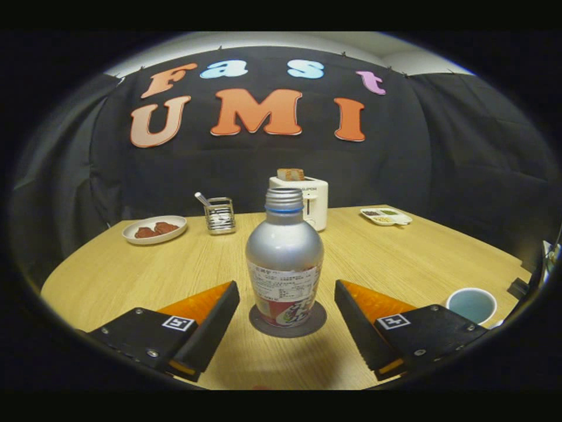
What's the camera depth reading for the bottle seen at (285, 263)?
~0.132 m
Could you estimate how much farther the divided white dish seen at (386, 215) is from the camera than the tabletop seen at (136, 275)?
~0.284 m
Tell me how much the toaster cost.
I can't tell the toaster's price from the photo.
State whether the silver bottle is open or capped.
Open, with no cap on
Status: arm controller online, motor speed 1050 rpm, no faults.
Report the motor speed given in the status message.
1050 rpm
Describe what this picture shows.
A silver bottle stands between two gripper fingers on a wooden table, with a toaster, plates of items and a cup around it, and colourful letters on a black curtain behind.
